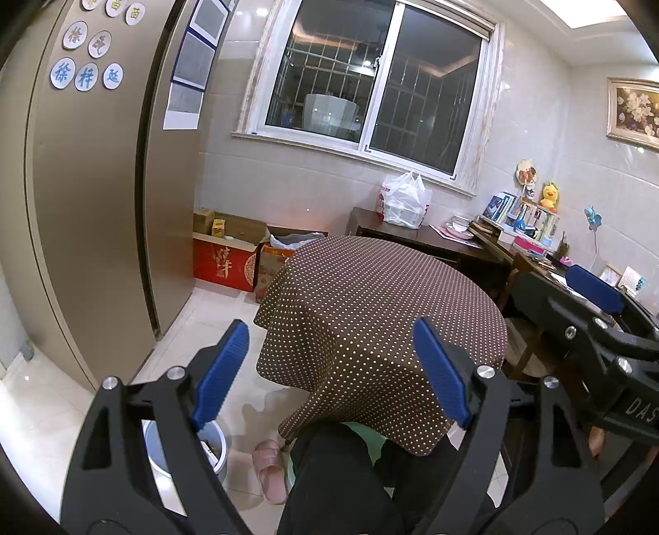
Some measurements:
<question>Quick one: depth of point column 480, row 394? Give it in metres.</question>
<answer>0.07 metres.</answer>
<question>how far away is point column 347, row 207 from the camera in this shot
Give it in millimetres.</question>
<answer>1519 millimetres.</answer>
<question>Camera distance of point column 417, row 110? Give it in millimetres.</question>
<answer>1370 millimetres.</answer>
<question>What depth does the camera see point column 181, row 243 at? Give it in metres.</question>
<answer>1.10 metres.</answer>
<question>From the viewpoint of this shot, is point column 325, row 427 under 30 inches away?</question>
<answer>Yes.</answer>
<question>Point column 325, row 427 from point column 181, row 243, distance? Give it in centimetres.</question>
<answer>107 centimetres.</answer>
